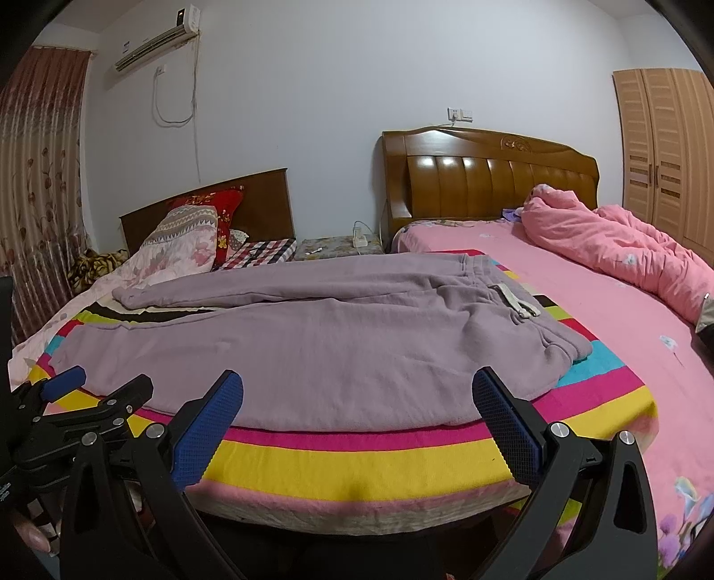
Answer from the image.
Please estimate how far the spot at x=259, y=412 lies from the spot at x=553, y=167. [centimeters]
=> Close to 204cm.
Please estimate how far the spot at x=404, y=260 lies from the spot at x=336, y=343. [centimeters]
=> Close to 31cm.
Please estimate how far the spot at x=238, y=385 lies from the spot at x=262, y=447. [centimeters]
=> Close to 13cm.
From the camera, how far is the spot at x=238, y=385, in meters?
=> Roughly 0.11m.
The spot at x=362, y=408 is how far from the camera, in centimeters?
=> Roughly 22cm.
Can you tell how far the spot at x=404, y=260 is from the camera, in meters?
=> The depth is 0.57m.
